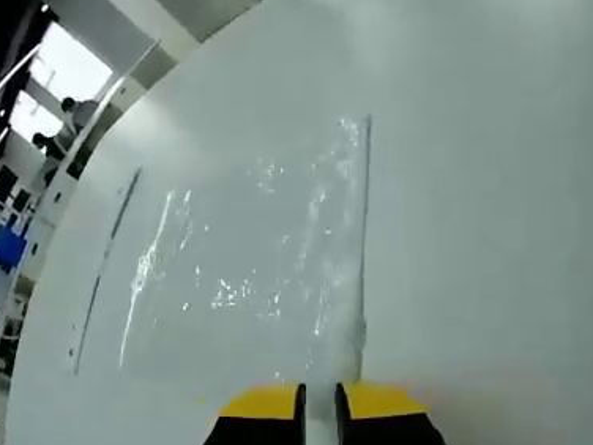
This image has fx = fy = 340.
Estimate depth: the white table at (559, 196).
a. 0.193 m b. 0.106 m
b

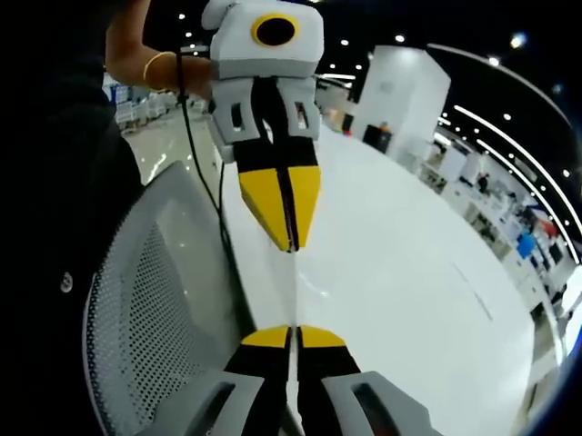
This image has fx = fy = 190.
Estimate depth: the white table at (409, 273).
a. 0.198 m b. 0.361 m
b

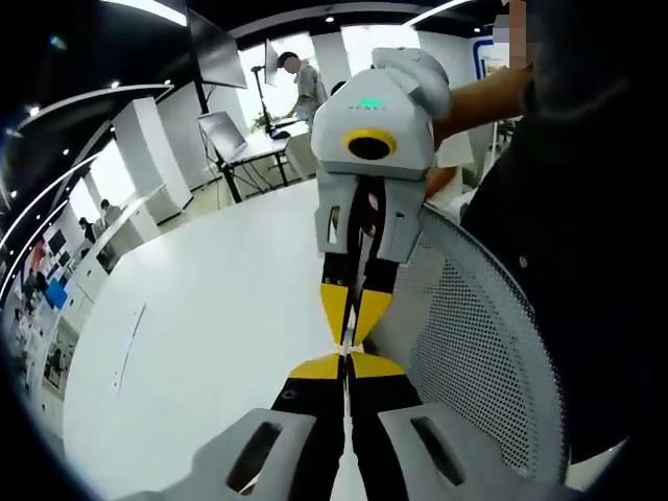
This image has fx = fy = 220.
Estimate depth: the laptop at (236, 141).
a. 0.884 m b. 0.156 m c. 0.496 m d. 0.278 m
a

